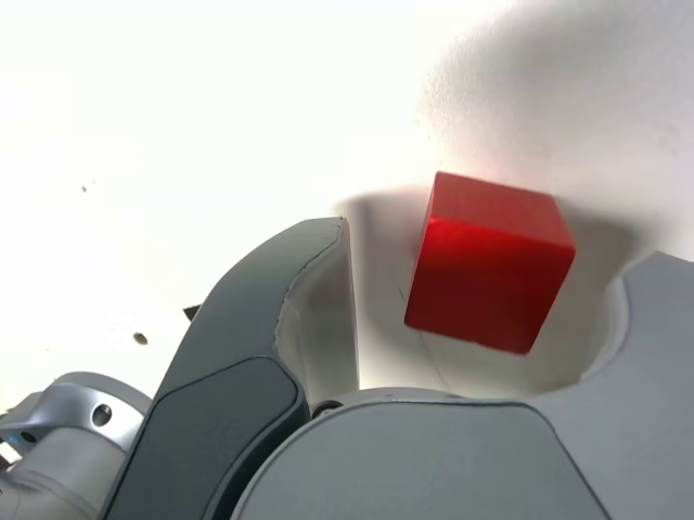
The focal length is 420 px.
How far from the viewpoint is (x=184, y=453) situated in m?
0.062

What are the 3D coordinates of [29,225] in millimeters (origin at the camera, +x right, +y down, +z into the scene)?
(-160, -18, 214)

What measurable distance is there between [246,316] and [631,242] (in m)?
0.135

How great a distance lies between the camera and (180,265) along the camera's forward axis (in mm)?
202

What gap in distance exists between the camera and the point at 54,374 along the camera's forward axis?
0.277 m

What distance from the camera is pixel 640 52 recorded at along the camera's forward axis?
119mm

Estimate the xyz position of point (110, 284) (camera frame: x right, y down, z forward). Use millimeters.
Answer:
(-123, 12, 220)

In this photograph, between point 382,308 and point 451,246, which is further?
point 382,308

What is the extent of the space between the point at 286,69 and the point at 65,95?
0.098m

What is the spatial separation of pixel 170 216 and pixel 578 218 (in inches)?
6.48

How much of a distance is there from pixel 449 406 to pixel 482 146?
4.20 inches

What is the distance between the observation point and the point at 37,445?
249 millimetres

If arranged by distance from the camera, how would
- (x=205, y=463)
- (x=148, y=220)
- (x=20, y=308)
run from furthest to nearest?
(x=20, y=308) > (x=148, y=220) > (x=205, y=463)

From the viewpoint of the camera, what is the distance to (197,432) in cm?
6.5

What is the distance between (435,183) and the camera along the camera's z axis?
138mm

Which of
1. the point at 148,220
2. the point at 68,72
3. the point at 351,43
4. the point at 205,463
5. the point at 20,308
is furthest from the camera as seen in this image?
the point at 20,308

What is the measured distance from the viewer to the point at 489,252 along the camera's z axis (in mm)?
112

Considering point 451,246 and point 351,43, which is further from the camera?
point 351,43

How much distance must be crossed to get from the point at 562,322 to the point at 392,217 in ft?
0.263

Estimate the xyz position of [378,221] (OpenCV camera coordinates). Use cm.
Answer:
(1.4, -1.5, 16.6)

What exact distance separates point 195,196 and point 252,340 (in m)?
0.120

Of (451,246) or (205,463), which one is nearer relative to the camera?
(205,463)

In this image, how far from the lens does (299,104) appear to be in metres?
0.150
